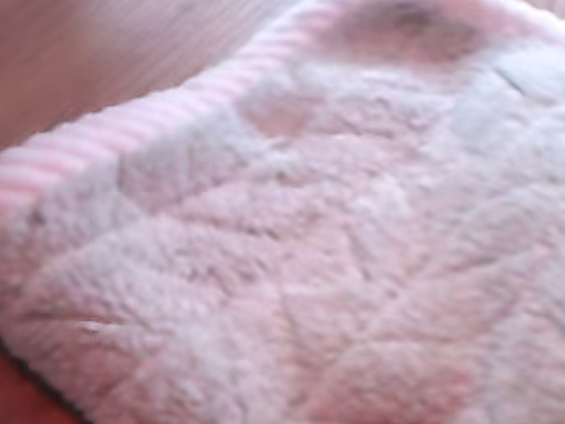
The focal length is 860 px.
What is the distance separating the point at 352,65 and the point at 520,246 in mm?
57

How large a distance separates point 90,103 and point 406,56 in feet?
0.230

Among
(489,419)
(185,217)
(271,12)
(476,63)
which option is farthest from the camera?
(271,12)

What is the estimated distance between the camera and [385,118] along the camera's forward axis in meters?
0.171

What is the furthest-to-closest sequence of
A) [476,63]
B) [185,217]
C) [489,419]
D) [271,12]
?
[271,12] > [476,63] > [185,217] > [489,419]

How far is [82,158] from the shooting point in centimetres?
15.4

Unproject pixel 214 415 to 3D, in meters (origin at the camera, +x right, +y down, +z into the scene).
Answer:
(-0.010, 0.030, 0.127)

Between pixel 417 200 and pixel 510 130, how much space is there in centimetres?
2.6

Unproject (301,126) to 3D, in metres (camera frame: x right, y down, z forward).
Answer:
(0.004, -0.017, 0.169)

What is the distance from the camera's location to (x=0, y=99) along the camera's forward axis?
0.198 metres

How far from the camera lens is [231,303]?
140 mm

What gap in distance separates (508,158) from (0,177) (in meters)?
0.090

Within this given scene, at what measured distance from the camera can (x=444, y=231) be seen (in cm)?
15.0

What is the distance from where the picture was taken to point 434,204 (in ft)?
0.508

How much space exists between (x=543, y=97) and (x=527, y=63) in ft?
0.034

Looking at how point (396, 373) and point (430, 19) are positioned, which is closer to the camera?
point (396, 373)

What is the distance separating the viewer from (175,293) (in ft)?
0.462

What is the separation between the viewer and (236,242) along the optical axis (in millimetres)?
149

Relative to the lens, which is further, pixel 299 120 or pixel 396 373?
pixel 299 120

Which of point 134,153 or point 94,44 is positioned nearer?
point 134,153

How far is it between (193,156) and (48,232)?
0.104 feet

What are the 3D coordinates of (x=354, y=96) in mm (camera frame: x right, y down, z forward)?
(15, -23, 175)

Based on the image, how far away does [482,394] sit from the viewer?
0.128 m
